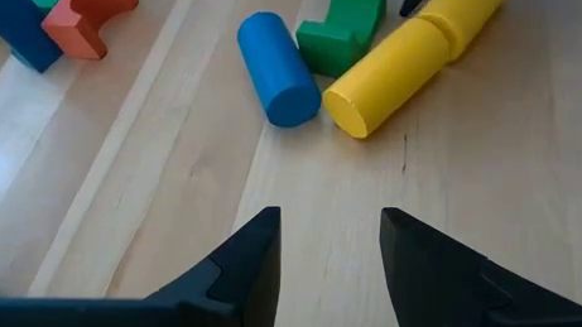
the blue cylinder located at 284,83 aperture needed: 3 centimetres
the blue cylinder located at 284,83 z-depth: 19 centimetres
